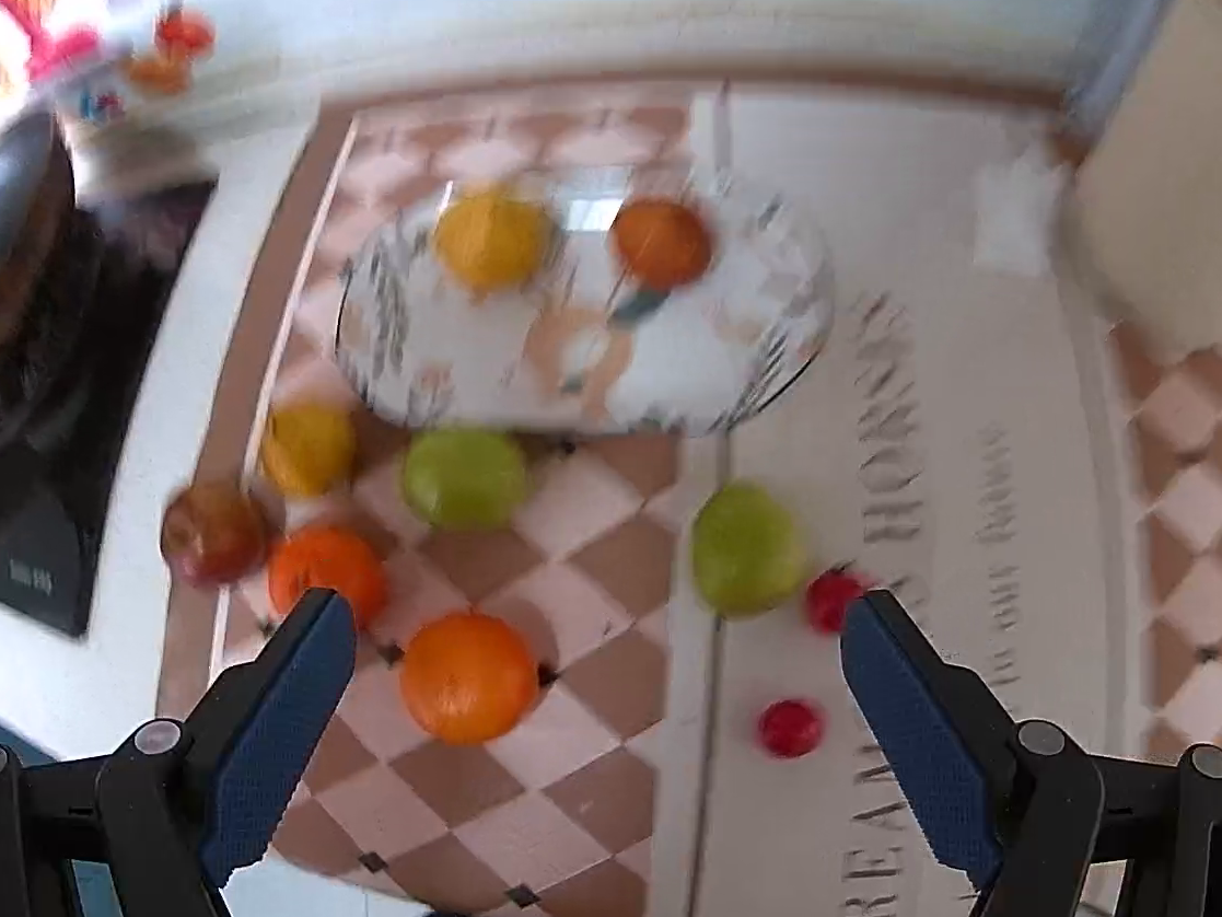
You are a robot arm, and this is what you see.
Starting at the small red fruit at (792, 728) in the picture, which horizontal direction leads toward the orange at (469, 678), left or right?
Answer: Left
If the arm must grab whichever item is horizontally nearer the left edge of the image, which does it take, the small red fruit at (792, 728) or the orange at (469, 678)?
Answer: The orange
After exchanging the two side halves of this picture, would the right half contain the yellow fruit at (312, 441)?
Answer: Yes
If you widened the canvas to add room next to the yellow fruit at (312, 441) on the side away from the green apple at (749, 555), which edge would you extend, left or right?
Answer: Left
